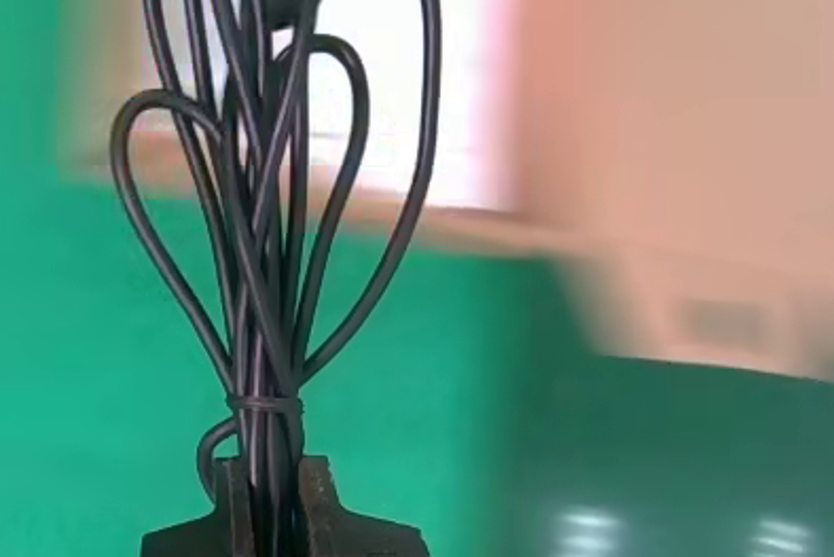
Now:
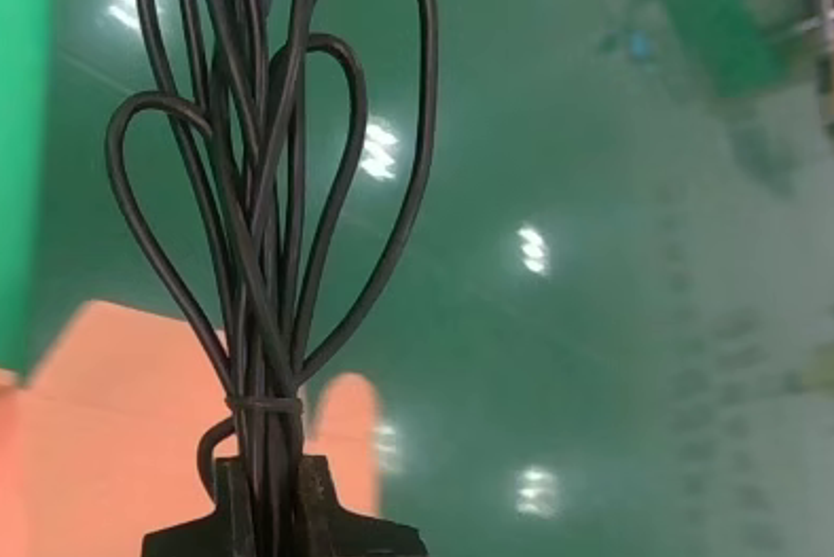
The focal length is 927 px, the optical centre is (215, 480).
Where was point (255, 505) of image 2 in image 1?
on the gripper
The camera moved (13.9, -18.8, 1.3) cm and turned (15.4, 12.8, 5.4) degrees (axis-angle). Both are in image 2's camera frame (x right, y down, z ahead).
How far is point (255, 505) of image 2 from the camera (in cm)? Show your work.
Same point in image 1: it moves with the camera, so can't triangulate
Estimated depth: about 14.3 cm
